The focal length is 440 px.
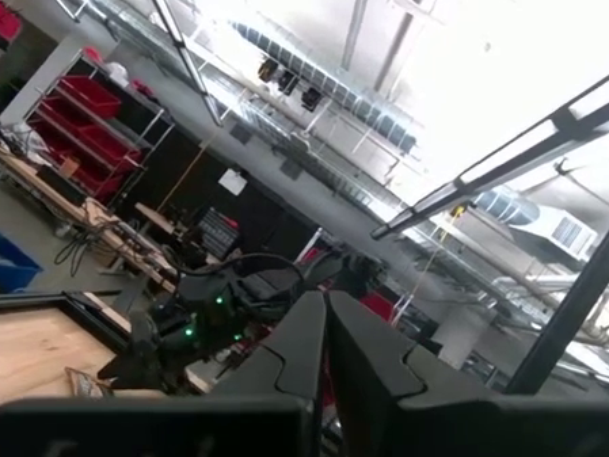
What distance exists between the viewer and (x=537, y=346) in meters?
0.761

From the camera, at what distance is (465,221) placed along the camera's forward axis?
464.2cm

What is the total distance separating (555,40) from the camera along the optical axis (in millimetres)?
2486

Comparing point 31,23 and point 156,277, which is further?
point 31,23

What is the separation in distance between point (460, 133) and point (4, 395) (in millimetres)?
3729

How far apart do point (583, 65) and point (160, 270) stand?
8.241ft

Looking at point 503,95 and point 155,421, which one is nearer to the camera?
point 155,421

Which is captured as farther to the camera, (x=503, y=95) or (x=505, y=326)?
(x=505, y=326)

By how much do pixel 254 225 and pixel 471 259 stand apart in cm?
242.3

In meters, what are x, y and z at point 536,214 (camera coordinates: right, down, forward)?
(1.878, -0.109, 3.630)

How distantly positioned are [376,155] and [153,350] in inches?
170.88

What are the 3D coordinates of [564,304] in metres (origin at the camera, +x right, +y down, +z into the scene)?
(0.454, 0.133, 0.779)

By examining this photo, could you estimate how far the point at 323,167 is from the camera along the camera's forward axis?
4.907m

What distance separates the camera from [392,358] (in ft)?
0.231

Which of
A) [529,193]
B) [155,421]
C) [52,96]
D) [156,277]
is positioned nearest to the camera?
[155,421]

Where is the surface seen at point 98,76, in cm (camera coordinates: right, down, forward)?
(-236.2, -173.8, 493.7)

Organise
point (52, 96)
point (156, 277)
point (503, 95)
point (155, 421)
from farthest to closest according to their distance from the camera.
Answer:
point (52, 96)
point (503, 95)
point (156, 277)
point (155, 421)

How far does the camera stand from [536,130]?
2194mm

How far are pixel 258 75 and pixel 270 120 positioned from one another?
489 millimetres

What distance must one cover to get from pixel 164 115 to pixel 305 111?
166.7 centimetres

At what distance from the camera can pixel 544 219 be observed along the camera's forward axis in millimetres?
3628

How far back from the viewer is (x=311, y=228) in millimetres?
5078

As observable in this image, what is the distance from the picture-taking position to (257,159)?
5.108 meters
